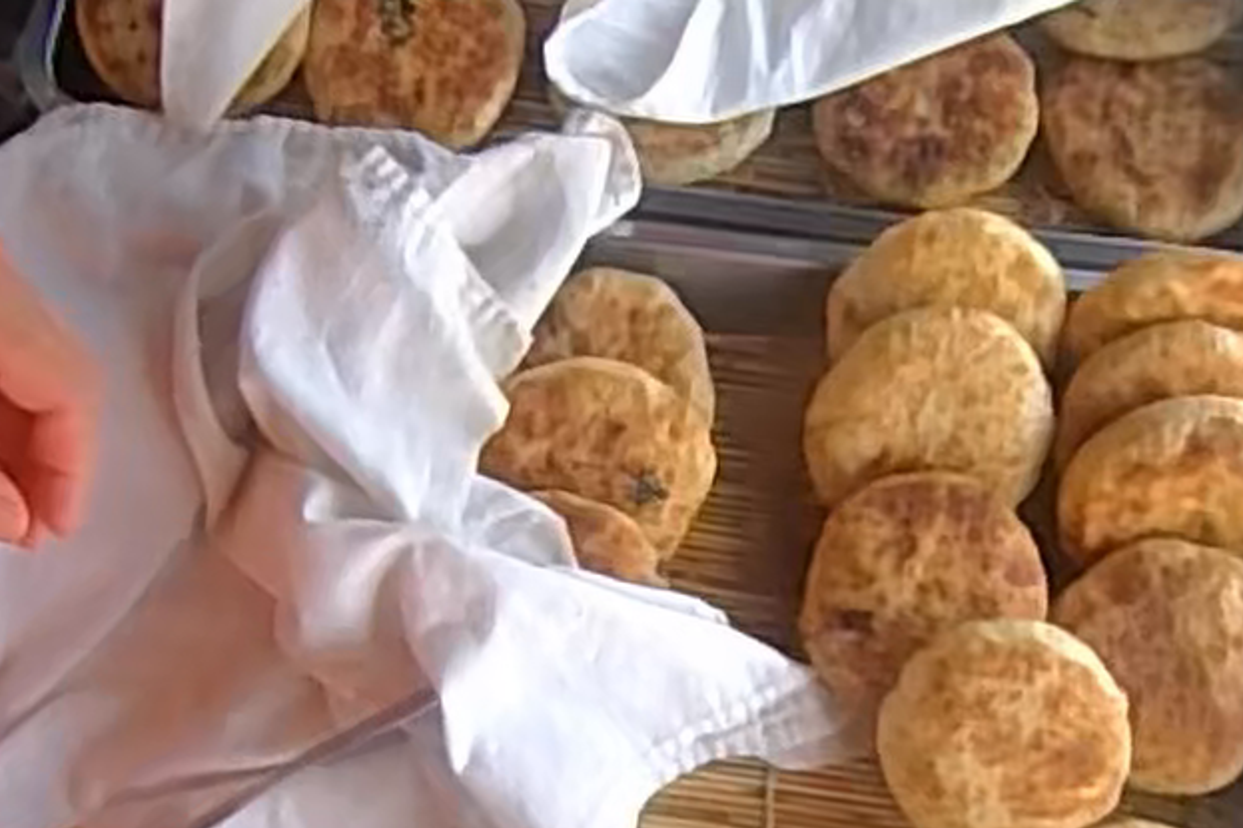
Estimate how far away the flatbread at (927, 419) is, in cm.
62.9
